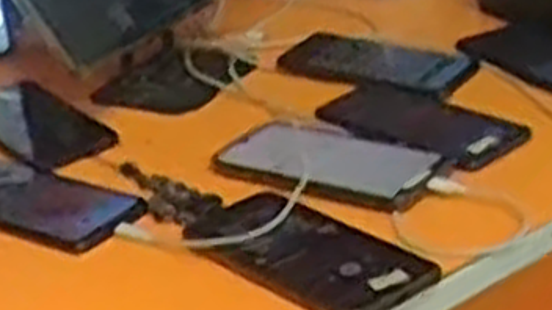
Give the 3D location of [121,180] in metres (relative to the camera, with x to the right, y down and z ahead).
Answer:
(-0.115, 0.019, 0.925)

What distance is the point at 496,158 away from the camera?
890 millimetres

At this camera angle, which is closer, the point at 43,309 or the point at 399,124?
the point at 43,309

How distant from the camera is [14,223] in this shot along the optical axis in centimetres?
85.4

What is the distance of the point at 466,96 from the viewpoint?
970 millimetres

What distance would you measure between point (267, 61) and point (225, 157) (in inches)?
7.49

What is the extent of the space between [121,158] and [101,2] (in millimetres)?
270

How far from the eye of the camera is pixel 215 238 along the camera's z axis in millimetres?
817

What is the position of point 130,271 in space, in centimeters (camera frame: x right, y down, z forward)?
(-9.3, 7.5, 79.4)

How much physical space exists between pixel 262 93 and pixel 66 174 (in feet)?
0.619

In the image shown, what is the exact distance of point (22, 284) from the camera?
2.604 ft

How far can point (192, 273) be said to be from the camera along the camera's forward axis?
0.785 meters

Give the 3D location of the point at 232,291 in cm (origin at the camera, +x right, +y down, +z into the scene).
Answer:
(-2.7, 8.5, 76.1)

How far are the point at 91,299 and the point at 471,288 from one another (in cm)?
23.8

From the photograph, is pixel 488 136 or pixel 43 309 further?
pixel 488 136

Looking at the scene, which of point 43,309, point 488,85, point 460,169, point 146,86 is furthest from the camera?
point 146,86

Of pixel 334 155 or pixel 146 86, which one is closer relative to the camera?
pixel 334 155

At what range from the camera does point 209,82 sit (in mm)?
1081

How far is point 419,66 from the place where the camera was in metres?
1.036

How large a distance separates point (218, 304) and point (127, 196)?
0.150 meters

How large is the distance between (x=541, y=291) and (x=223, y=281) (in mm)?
211

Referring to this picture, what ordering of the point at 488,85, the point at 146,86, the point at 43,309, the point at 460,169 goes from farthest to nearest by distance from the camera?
the point at 146,86 → the point at 488,85 → the point at 460,169 → the point at 43,309

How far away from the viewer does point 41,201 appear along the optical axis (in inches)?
34.56
